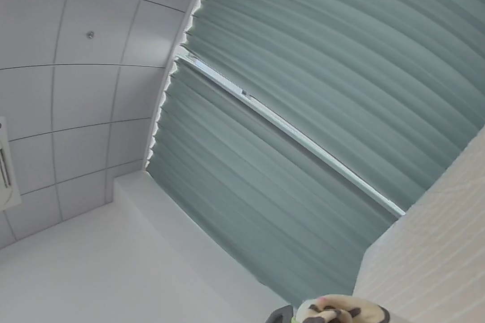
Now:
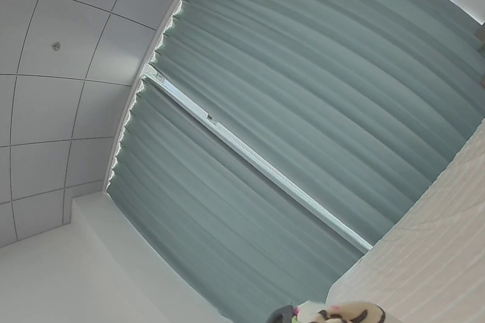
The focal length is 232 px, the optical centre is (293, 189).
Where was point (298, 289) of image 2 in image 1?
[333, 256]
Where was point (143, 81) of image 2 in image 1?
[176, 62]
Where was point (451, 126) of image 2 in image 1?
[481, 94]
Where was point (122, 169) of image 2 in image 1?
[161, 147]
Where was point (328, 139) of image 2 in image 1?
[362, 109]
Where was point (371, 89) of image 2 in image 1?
[402, 59]
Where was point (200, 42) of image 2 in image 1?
[231, 21]
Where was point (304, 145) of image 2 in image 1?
[338, 116]
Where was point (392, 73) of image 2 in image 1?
[422, 43]
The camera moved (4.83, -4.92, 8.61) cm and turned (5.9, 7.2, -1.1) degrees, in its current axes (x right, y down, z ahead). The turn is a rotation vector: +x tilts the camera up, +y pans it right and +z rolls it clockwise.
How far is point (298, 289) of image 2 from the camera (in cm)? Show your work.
In image 1: (333, 256)
Lens distortion: small
Without the rotation = (333, 256) rotated by (-5.9, -7.2, 1.1) degrees = (303, 282)
Disparity in y = 282 - 289 = -7 px, too small to triangulate
Estimated depth ~ 189.7 cm
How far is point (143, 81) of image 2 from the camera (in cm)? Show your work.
In image 1: (176, 62)
Lens distortion: too large to triangulate
Estimated depth ~ 193.5 cm
